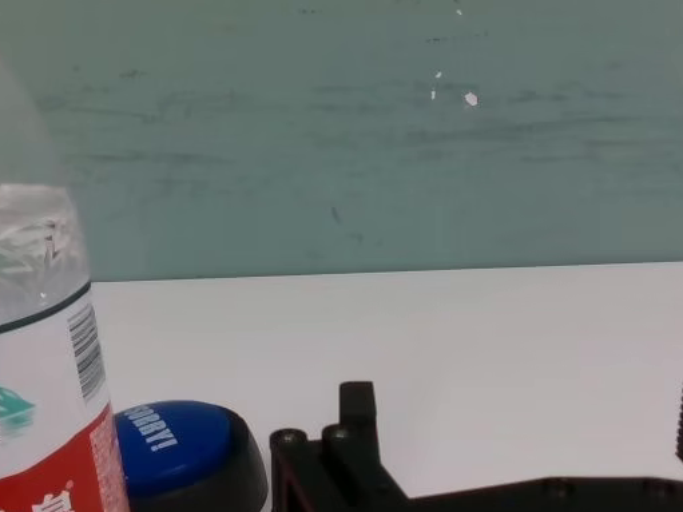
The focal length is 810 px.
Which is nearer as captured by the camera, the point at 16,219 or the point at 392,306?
the point at 16,219

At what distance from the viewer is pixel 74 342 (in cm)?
21.9

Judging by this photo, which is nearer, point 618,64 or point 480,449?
point 480,449

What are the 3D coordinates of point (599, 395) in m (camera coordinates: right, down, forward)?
(0.133, 0.072, 0.418)

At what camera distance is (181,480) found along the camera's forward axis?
0.301 metres

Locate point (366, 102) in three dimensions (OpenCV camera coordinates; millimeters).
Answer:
(18, -112, 593)

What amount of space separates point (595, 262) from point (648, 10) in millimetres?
176

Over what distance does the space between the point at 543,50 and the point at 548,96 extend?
3.2 centimetres

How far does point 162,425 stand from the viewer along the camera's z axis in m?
0.325

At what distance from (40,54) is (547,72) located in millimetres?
377

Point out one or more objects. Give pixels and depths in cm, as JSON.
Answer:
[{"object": "blue button", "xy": [173, 436], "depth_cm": 31.8}]

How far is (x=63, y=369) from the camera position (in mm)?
216

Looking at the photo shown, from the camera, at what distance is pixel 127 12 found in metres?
0.604

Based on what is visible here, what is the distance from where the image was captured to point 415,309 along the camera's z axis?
55.0cm

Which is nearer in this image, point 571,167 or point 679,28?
point 679,28

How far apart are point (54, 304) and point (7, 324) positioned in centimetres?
1.3

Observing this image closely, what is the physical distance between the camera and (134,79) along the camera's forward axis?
24.36 inches

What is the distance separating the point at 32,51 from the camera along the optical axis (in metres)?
0.627
